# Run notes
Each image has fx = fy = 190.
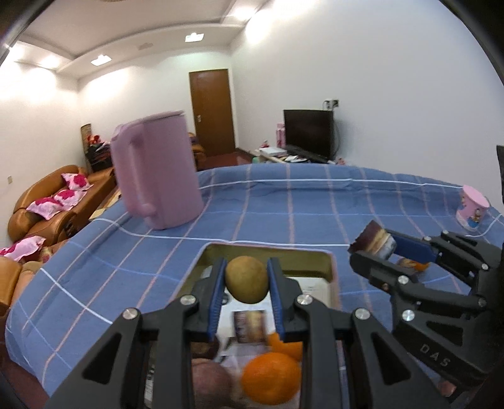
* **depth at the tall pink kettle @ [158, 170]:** 30.1 cm.
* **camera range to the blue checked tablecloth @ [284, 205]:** 38.2 cm.
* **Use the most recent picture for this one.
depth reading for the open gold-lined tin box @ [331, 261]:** 18.5 cm.
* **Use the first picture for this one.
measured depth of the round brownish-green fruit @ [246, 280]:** 10.0 cm.
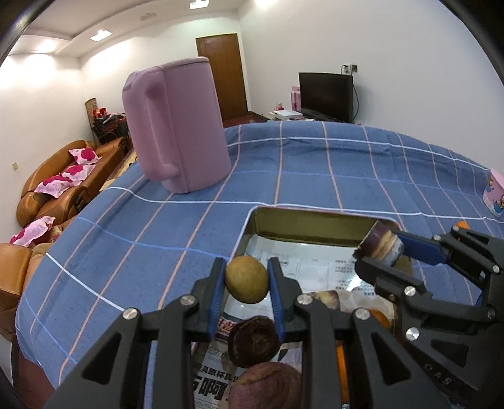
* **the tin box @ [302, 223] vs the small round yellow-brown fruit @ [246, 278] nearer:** The small round yellow-brown fruit.
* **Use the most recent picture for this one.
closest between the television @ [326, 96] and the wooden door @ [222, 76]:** The television.
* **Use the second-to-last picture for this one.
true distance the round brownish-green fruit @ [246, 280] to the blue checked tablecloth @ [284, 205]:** 29.7 cm.
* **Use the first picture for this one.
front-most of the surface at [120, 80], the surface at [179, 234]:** The surface at [179, 234].
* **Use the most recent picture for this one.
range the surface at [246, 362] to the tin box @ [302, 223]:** 13.7 cm.
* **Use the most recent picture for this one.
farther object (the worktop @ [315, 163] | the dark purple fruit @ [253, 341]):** The worktop.
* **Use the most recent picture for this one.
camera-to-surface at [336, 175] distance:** 29.7 cm.
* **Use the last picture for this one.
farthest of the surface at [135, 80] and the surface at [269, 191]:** The surface at [269, 191].
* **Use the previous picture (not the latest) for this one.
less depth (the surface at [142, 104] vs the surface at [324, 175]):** The surface at [324, 175].
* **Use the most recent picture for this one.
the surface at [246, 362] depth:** 10.0 cm.
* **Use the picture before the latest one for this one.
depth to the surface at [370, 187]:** 36.2 cm.
